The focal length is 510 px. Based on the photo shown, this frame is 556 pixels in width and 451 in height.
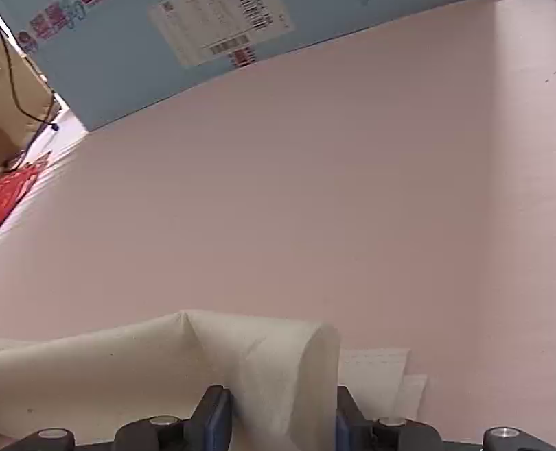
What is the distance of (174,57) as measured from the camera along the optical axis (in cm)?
48.9

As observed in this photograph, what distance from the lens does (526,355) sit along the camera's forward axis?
14.7cm

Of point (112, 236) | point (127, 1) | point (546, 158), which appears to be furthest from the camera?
point (127, 1)

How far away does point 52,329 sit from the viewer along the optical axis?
0.999ft

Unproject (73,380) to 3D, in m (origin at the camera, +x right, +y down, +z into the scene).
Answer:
(-0.080, 0.059, 0.182)

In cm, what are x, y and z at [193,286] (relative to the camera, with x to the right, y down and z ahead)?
(-4.3, 3.1, 26.1)

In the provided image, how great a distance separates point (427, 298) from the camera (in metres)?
0.184

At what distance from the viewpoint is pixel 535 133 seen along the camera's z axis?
8.70 inches

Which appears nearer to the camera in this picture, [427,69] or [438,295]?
[438,295]

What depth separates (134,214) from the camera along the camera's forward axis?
1.183 ft

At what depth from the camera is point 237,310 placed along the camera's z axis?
23.1 centimetres

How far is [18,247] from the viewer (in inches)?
17.61

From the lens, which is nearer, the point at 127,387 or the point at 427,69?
the point at 127,387

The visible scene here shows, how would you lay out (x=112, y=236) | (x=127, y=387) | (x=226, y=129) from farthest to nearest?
(x=226, y=129) > (x=112, y=236) > (x=127, y=387)

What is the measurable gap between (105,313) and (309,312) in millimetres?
138

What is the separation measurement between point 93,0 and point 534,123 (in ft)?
1.402

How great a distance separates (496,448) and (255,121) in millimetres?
319

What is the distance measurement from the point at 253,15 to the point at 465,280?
339 mm

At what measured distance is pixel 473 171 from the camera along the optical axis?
0.223m

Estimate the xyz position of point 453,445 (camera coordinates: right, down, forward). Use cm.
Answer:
(3.6, 4.4, 9.2)

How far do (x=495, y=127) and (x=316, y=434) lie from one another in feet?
0.618

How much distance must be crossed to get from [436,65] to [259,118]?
0.441 ft

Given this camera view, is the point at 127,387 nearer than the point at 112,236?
Yes
